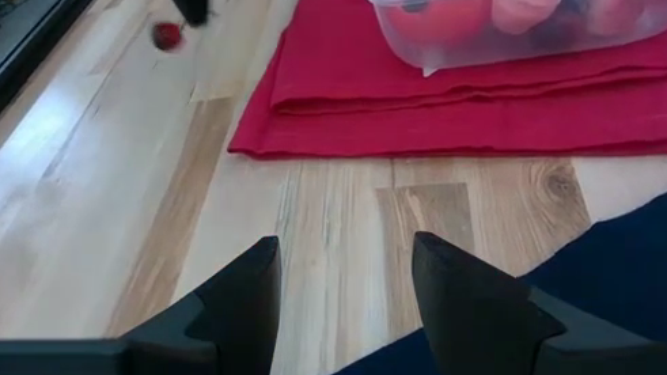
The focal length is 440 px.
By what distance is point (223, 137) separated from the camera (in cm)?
26.0

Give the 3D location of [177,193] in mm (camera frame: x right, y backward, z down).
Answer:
(-87, -239, 3)

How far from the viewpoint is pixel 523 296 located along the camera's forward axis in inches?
2.91

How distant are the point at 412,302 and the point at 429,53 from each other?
0.133 meters

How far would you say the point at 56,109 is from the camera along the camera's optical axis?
331 mm

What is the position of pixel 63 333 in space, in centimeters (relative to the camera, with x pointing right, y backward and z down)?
(-12.6, -19.7, 6.8)

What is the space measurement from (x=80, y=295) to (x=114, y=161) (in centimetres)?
9.5

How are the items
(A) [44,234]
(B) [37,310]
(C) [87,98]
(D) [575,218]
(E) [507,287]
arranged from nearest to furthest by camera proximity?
(E) [507,287]
(D) [575,218]
(B) [37,310]
(A) [44,234]
(C) [87,98]

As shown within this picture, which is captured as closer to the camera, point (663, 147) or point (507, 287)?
point (507, 287)

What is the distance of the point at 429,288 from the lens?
96 mm

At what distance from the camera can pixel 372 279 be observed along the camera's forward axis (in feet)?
0.598

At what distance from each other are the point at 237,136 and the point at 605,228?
0.584ft

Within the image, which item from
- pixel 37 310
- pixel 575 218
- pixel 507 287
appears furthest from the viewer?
pixel 37 310

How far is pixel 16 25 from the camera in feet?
8.821

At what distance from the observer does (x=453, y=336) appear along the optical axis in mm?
86

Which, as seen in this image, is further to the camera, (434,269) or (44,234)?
(44,234)

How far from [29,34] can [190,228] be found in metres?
0.331

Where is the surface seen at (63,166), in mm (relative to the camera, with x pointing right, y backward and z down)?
(-180, -280, -14)

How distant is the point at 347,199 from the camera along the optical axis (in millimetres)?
211

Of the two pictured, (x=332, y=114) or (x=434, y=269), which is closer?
(x=434, y=269)

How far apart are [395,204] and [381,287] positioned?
0.041m

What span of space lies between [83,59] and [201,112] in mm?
179

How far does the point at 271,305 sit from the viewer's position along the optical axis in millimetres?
89
